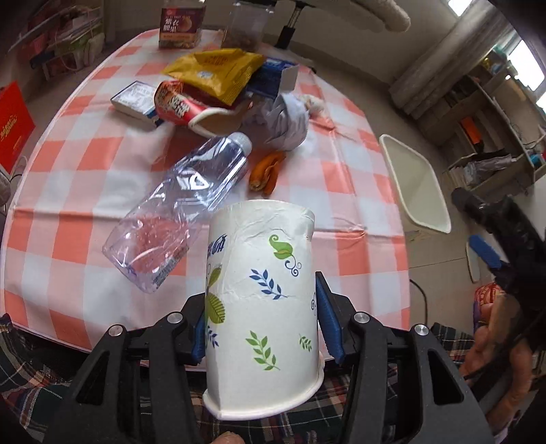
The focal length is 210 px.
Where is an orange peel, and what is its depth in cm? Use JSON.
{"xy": [266, 170], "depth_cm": 23.7}
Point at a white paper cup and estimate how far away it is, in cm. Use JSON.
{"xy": [262, 307], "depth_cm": 7.6}
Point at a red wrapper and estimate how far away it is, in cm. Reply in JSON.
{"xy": [177, 106], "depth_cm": 17.5}
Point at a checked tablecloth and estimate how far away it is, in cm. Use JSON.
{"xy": [341, 191], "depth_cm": 28.3}
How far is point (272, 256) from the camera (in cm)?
8.8
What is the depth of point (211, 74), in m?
0.209
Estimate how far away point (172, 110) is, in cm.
17.9
